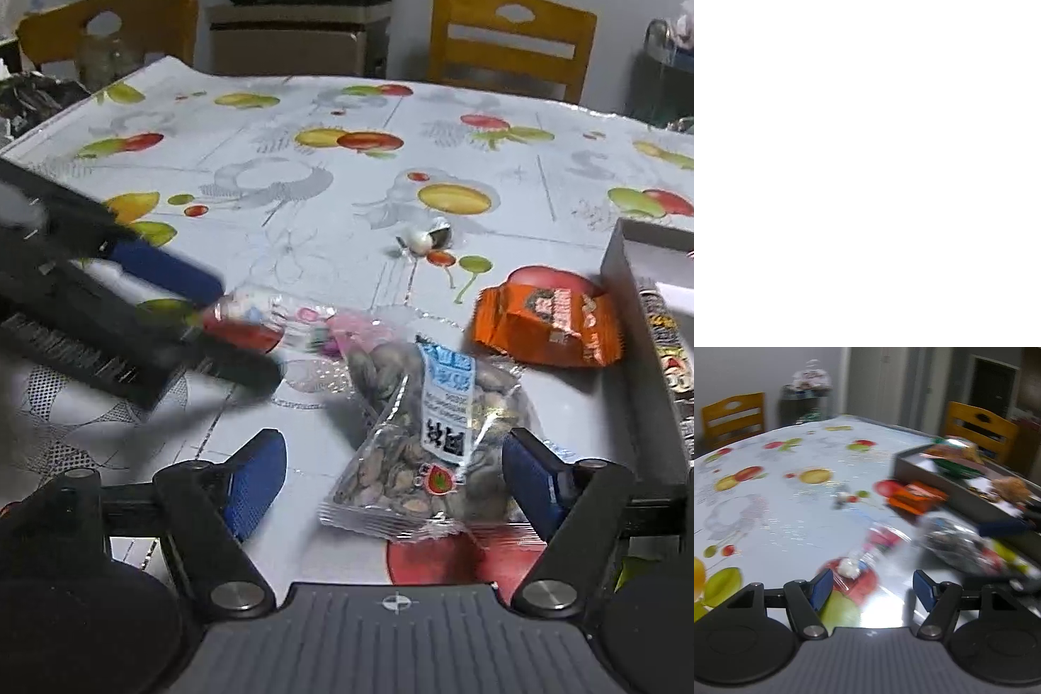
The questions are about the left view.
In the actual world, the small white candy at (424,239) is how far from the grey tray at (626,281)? approx 11.9 cm
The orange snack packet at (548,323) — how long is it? It measures roughly 6.9 cm.
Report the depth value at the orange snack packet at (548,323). Its depth is about 22.5 cm.
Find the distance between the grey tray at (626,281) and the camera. It's roughly 24.4 cm from the lens.
